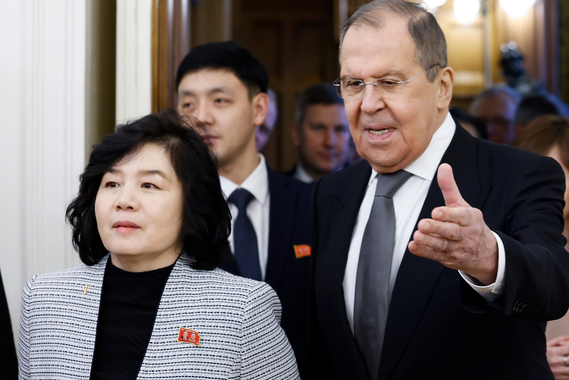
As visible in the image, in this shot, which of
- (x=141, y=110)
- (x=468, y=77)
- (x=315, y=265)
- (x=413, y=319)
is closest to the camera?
(x=413, y=319)

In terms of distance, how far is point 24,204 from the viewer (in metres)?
2.31

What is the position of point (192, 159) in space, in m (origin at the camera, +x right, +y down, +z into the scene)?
(-0.28, -0.09, 1.91)

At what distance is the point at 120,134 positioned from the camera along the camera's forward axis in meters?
1.91

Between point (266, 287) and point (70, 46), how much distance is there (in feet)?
3.92

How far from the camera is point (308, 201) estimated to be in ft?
8.54

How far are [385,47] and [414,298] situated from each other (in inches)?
28.5

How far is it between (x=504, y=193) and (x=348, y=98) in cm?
53

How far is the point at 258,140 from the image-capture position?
3.81m

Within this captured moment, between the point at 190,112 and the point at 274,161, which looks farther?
the point at 274,161

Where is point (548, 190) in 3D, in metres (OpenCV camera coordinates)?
(0.69, 0.00, 1.64)

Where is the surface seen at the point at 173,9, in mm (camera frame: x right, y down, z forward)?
(-485, -787, 2719)

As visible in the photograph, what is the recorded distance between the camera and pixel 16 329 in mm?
2339

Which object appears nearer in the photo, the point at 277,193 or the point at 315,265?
the point at 315,265

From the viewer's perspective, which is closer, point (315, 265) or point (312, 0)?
point (315, 265)

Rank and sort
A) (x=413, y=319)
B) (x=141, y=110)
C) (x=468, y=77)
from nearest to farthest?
(x=413, y=319) → (x=141, y=110) → (x=468, y=77)

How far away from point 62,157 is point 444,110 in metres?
1.38

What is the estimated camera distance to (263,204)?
256cm

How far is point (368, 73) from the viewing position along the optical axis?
183 centimetres

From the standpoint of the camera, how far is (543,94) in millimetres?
4185

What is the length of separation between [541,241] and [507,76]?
17.9 ft

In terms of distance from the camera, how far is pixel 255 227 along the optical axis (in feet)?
8.20

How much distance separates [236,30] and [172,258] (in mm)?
5535
